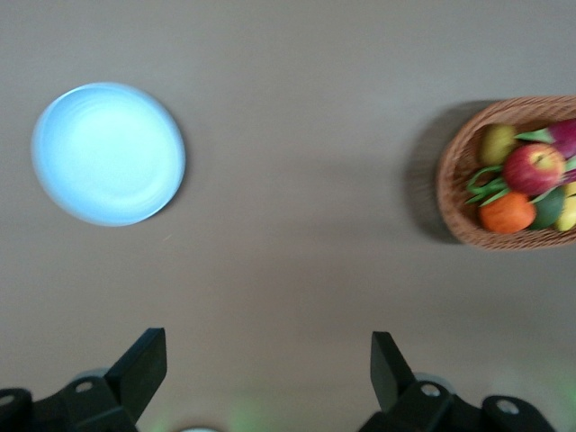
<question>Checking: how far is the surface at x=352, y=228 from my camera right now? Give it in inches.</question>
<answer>23.6 inches.</answer>
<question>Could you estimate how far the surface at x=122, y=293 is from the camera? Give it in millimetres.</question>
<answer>575 millimetres.</answer>
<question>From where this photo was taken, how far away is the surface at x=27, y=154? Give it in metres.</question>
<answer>0.501 metres.</answer>
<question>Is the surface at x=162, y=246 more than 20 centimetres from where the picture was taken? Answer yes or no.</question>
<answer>Yes.</answer>
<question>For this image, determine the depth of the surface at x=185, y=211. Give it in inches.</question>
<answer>21.8 inches.</answer>
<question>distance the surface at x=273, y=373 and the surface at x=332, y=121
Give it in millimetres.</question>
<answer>467 millimetres.</answer>
